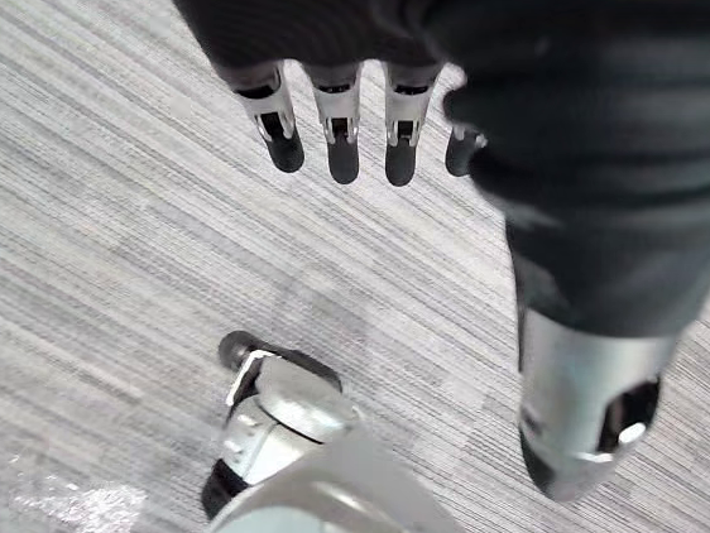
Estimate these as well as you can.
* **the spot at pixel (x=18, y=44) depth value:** 54 cm
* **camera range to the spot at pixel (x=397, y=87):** 13 cm
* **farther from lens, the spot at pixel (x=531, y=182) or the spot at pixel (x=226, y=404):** the spot at pixel (x=226, y=404)
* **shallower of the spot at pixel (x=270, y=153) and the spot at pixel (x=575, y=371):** the spot at pixel (x=575, y=371)
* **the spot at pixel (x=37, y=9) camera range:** 55 cm
